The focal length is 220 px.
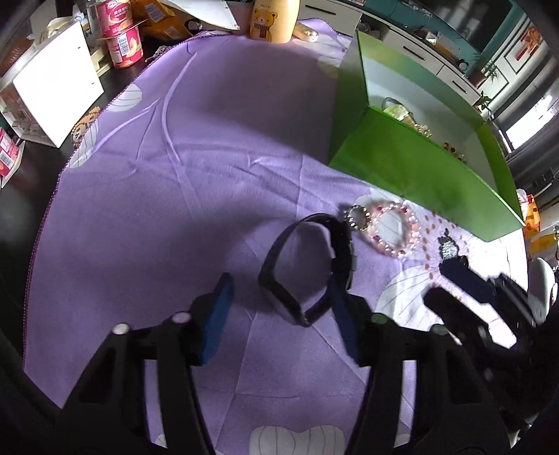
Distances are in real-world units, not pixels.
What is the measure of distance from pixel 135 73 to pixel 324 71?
26.1cm

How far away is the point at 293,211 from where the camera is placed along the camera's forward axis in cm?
15.5

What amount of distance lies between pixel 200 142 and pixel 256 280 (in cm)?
11.7

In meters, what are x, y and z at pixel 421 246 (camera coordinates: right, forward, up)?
(0.134, 0.170, -0.023)

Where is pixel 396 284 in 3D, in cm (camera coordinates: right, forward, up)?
(9.7, 15.3, -5.1)

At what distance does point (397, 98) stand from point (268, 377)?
14.68 inches

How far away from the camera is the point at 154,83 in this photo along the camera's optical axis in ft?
0.580

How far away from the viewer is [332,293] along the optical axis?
109 mm

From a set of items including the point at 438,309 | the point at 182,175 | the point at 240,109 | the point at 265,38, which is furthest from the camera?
the point at 265,38

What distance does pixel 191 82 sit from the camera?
184mm

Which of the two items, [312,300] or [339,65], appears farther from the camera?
[339,65]

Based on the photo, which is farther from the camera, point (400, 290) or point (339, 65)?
point (339, 65)

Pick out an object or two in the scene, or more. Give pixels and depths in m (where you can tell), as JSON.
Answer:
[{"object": "yellow bottle", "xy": [274, 17]}, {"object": "black band", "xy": [280, 290]}, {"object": "pink-and-red yogurt cups", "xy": [124, 45]}, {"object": "box", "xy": [412, 168], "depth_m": 0.143}]

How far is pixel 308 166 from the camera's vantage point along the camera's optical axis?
17.0cm

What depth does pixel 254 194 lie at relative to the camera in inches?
6.03

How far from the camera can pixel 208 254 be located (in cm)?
13.3

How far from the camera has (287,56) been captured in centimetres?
23.6

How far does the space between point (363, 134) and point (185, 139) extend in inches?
5.47
